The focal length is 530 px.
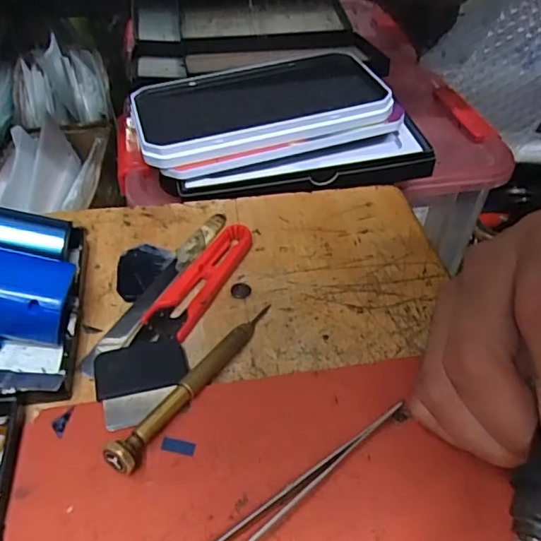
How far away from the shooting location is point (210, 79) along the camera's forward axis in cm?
40.4

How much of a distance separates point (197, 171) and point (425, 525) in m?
0.241

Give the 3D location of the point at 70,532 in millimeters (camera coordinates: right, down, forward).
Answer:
(-72, 95, 193)

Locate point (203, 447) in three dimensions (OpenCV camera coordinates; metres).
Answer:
(-0.027, 0.072, 0.218)

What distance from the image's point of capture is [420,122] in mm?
481

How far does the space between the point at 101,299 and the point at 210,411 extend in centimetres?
9.3

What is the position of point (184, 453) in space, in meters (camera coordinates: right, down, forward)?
(-0.035, 0.074, 0.216)

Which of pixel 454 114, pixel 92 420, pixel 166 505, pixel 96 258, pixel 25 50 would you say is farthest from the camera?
pixel 25 50

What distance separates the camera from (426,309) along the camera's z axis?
280 mm

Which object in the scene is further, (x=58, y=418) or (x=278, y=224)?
(x=278, y=224)

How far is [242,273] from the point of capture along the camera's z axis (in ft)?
0.970

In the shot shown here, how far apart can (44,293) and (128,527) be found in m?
0.107

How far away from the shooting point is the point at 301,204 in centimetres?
34.2

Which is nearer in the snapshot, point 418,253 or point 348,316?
point 348,316

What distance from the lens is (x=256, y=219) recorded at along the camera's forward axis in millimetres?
331

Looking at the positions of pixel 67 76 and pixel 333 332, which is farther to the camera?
pixel 67 76

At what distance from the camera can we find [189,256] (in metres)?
0.301

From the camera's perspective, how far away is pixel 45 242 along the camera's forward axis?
272 millimetres

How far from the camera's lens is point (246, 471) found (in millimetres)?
211

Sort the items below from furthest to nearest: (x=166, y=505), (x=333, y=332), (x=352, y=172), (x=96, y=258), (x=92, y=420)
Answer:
(x=352, y=172)
(x=96, y=258)
(x=333, y=332)
(x=92, y=420)
(x=166, y=505)

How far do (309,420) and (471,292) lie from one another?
8.5 centimetres

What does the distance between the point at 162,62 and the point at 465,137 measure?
10.99 inches

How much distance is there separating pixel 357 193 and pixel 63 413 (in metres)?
0.221
